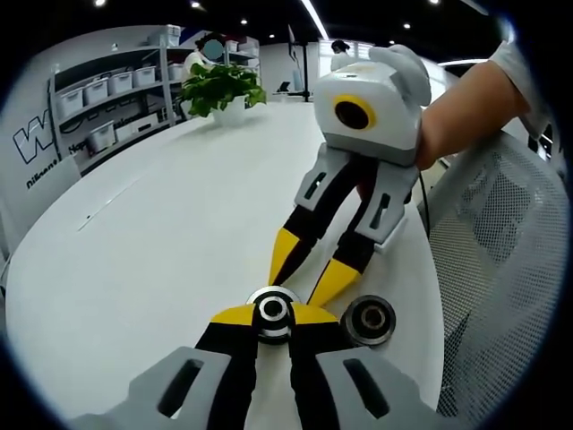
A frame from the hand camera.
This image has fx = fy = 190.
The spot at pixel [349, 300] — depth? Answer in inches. 5.5
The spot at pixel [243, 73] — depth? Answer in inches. 22.4
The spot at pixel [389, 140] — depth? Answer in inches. 3.9
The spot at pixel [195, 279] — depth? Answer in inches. 6.2
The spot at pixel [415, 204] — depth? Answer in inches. 9.7
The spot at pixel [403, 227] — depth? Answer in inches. 8.1
